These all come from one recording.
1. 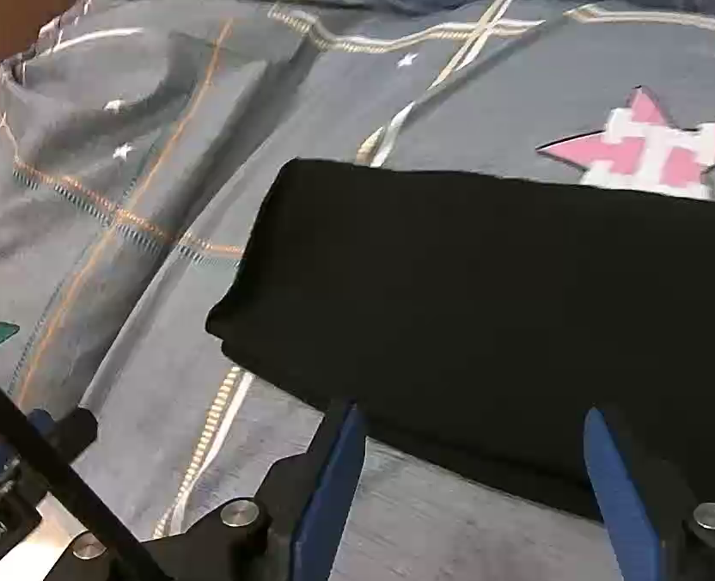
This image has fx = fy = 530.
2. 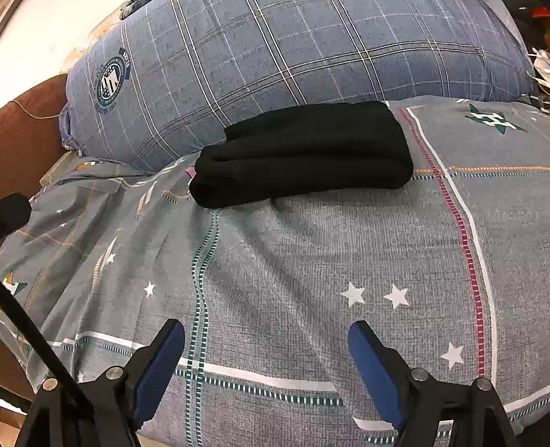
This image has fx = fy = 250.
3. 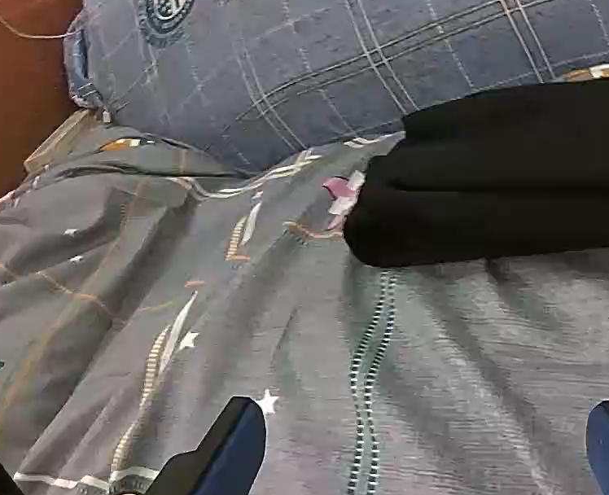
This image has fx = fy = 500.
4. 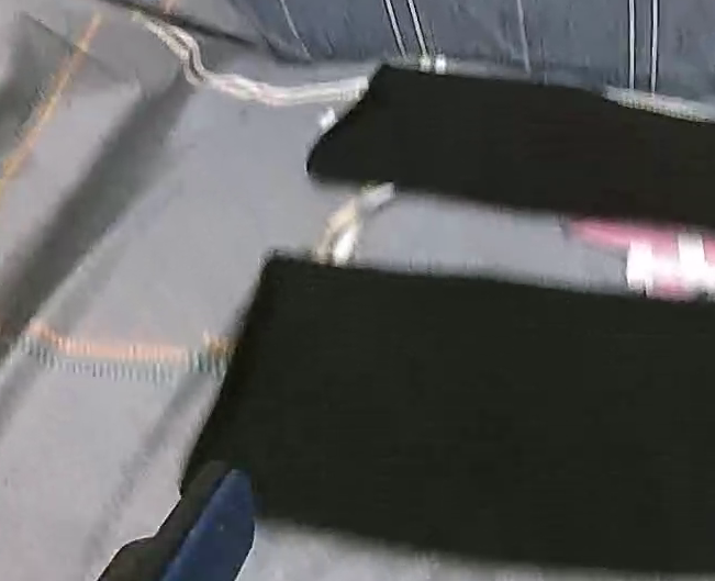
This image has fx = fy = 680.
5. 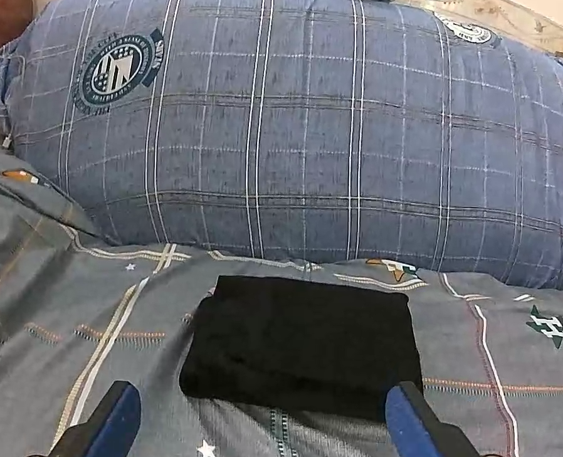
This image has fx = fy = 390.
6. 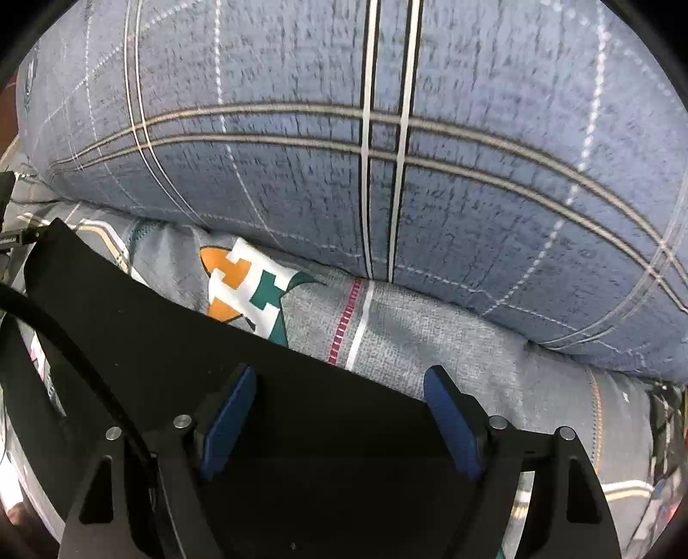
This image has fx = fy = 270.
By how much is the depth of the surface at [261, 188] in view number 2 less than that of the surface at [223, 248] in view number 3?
25.8 centimetres

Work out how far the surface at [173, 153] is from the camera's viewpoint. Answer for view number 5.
57.8 centimetres

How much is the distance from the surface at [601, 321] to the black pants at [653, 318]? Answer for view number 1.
1.8 centimetres

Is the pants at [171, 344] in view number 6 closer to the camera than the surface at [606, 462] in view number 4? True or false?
true

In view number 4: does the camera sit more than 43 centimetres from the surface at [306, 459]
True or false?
false

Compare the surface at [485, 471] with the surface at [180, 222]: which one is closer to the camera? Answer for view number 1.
the surface at [485, 471]

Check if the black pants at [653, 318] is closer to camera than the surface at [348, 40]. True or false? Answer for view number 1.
true

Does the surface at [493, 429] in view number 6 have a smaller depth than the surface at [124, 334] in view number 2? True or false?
true

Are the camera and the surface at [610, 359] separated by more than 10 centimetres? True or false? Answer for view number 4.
true

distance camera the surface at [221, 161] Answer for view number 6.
11.3 centimetres

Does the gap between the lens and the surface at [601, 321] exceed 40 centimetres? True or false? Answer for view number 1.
false

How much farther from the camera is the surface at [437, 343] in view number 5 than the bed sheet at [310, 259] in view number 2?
23.3 centimetres

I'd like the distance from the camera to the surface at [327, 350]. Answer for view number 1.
22.2 centimetres

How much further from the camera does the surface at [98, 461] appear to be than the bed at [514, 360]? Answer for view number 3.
12.8 centimetres

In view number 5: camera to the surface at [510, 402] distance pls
33.8 centimetres

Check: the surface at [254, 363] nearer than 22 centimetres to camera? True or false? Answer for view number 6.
true

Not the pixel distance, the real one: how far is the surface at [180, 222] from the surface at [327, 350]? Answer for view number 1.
20.0 centimetres

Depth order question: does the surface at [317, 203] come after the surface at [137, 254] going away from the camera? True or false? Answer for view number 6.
false

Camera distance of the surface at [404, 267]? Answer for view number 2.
15.7 centimetres

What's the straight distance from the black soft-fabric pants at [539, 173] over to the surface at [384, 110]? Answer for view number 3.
33.6 centimetres

